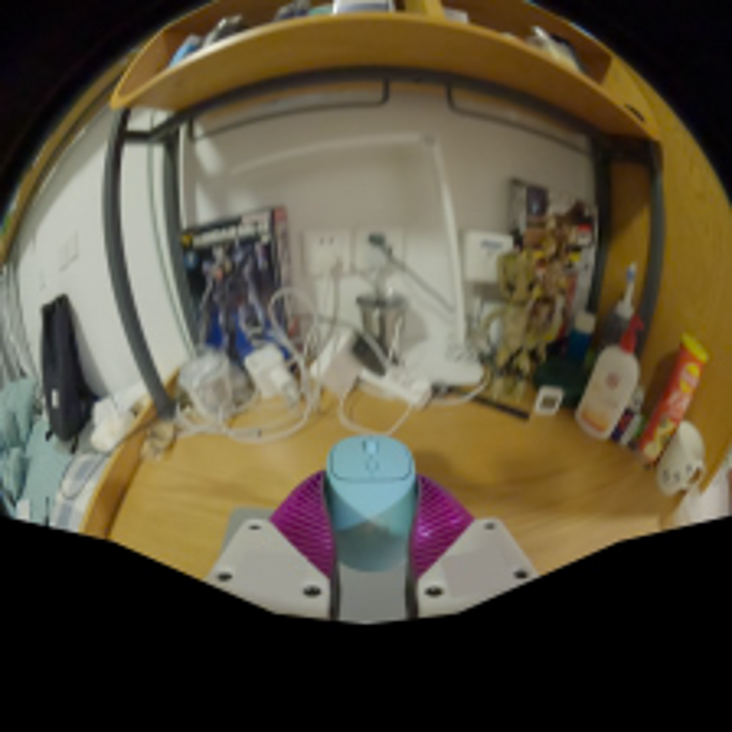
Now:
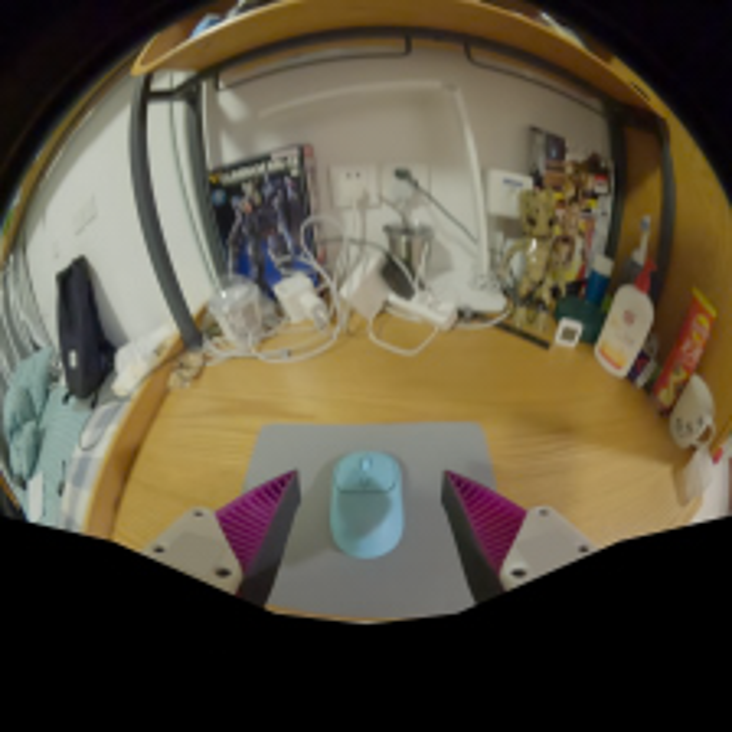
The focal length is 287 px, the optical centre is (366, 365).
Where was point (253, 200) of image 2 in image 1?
[224, 267]
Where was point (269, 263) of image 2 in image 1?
[240, 333]
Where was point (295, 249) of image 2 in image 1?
[266, 322]
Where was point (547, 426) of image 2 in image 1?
[525, 504]
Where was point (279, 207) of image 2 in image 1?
[249, 276]
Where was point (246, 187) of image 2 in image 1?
[217, 252]
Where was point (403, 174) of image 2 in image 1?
[377, 240]
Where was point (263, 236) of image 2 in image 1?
[233, 306]
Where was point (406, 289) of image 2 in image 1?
[378, 366]
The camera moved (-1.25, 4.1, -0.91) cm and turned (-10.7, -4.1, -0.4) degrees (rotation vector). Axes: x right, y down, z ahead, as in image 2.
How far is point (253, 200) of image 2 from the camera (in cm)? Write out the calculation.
Match in image 1: (224, 267)
Lens distortion: too large to triangulate
Depth by eye ≈ 40.7 cm
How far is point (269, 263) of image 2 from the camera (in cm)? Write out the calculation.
Match in image 1: (240, 333)
Lens distortion: too large to triangulate
Depth by eye ≈ 49.1 cm
